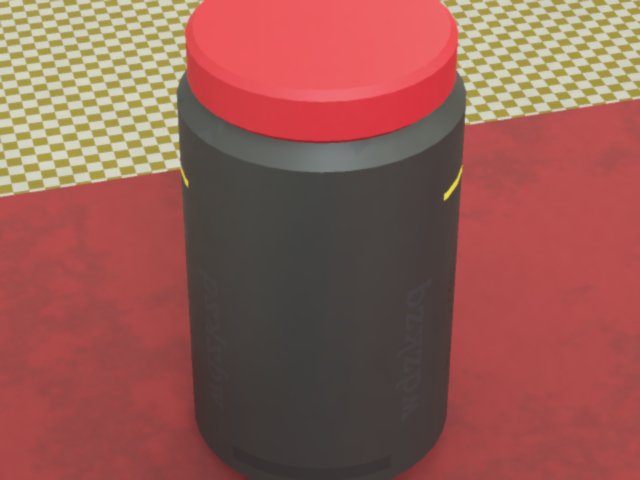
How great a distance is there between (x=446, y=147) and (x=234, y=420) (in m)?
0.101

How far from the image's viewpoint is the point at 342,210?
408 millimetres

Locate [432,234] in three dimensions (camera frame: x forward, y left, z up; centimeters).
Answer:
(42.8, -2.9, 0.1)

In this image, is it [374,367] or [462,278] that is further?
[462,278]

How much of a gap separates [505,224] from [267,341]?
16.6 cm

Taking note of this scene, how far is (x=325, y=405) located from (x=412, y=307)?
0.036 m

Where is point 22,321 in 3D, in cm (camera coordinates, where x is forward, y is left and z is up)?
(53.5, 9.6, -2.6)

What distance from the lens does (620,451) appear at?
487mm

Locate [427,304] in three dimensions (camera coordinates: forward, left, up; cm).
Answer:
(44.1, -2.9, -1.7)

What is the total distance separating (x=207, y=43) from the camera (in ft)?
1.348

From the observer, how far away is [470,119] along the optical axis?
2.294m

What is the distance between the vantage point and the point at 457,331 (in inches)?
20.92

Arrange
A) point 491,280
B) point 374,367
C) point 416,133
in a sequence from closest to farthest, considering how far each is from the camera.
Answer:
1. point 416,133
2. point 374,367
3. point 491,280

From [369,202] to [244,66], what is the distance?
0.148ft

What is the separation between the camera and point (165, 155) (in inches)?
87.41

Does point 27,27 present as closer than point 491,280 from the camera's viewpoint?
No

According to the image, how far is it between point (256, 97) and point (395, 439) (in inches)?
4.57

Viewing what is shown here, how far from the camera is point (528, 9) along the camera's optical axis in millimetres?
2551

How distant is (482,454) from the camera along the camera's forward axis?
0.486 metres

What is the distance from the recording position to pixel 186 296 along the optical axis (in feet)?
1.791

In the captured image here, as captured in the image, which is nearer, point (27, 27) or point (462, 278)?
point (462, 278)

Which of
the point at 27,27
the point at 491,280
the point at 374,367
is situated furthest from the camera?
the point at 27,27
